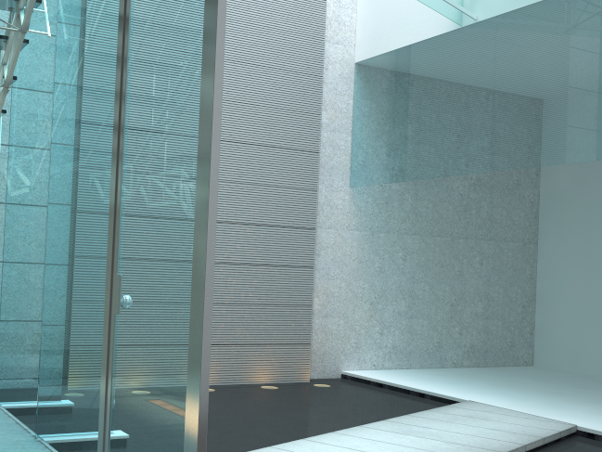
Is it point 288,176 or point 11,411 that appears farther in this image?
point 288,176

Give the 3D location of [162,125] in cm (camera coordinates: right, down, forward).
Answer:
(-45, -32, 265)

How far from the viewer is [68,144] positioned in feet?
11.8

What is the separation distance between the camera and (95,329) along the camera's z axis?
3136 mm

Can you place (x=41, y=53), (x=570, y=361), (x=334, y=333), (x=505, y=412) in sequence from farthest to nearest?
(x=570, y=361) → (x=334, y=333) → (x=505, y=412) → (x=41, y=53)

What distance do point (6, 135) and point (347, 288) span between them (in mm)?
3326

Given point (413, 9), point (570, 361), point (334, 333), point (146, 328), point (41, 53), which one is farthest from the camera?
point (570, 361)

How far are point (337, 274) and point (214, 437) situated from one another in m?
2.90

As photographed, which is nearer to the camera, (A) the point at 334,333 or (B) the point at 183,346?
(B) the point at 183,346

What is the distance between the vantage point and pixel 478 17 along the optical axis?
5.91m

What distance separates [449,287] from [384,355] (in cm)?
95

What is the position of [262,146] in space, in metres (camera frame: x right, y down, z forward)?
(-0.31, -0.62, 6.44)

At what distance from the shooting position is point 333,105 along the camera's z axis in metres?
7.03

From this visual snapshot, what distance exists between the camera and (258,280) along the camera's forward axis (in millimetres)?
6403

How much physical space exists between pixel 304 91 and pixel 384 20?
35.5 inches

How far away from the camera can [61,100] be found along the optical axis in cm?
374

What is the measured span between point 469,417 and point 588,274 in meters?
3.26

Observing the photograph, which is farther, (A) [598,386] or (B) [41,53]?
(A) [598,386]

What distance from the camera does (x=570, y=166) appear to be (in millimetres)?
8025

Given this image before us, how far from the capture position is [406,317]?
7.41 m

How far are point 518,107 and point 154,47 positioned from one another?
338 cm

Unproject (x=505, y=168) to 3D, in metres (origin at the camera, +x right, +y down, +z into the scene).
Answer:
(1.36, -0.38, 5.60)

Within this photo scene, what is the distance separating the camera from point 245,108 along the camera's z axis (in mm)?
6378
